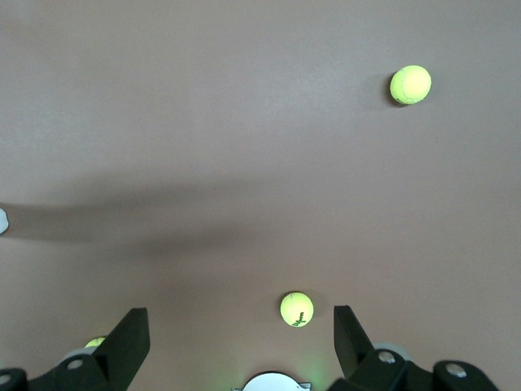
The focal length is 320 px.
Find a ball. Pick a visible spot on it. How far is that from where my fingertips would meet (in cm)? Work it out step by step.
Where the fingertips would meet: pixel (241, 311), depth ≈ 16.4 cm
Ball: pixel (411, 81), depth ≈ 53.5 cm
Forward = object depth - fingertip depth = 53.5 - 16.4 = 37.1 cm
Right of the fingertips ≈ 26.6 cm
Down from the fingertips ≈ -25.8 cm
Straight-line distance = √(forward² + right² + down²) = √(37.1² + 26.6² + (-25.8)²) = 52.4 cm
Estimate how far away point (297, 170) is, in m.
0.626
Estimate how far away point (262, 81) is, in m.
0.592
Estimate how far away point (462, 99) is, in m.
0.592
